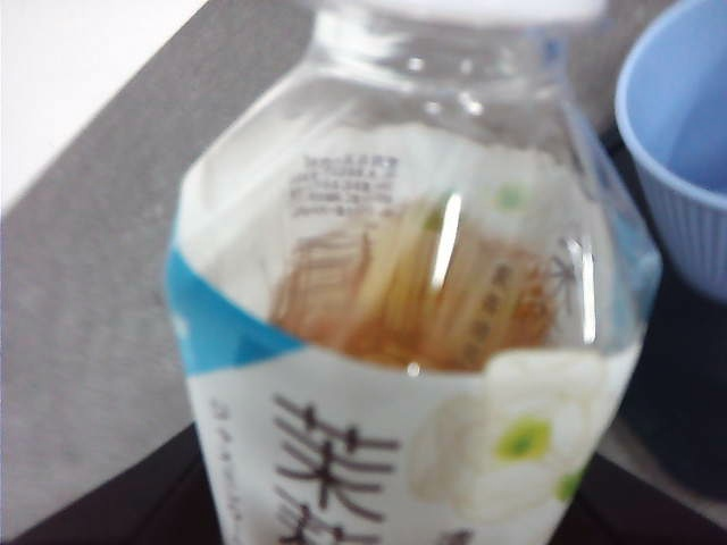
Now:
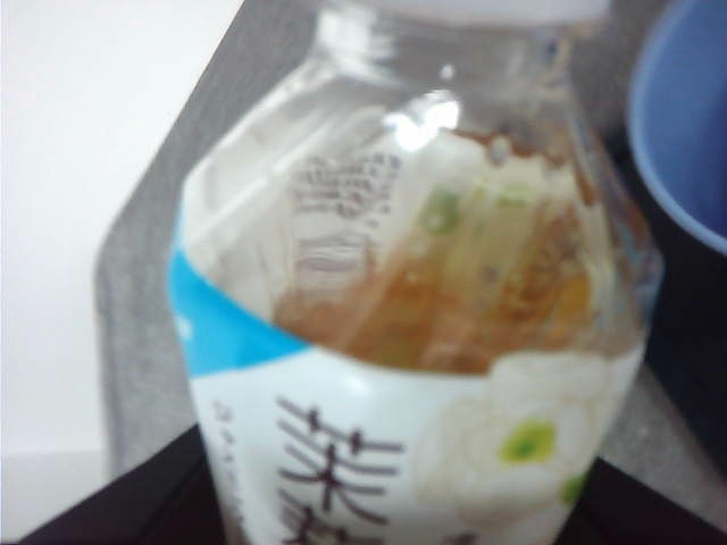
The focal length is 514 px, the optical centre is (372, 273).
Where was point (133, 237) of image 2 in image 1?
out of view
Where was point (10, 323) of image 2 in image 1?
out of view
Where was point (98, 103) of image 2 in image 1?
out of view
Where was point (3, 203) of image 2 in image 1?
out of view
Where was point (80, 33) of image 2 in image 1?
out of view
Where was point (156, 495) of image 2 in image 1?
on the gripper
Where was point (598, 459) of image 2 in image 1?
on the gripper
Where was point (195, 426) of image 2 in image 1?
on the gripper
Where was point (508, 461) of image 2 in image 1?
on the gripper
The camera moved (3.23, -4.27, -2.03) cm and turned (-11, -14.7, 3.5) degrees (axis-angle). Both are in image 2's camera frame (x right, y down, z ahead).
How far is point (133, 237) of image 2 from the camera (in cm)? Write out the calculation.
Same point in image 1: out of view, so can't triangulate
Depth by eye ≈ 69.4 cm
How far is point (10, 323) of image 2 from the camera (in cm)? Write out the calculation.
Same point in image 1: out of view, so can't triangulate
Depth by eye ≈ 76.6 cm
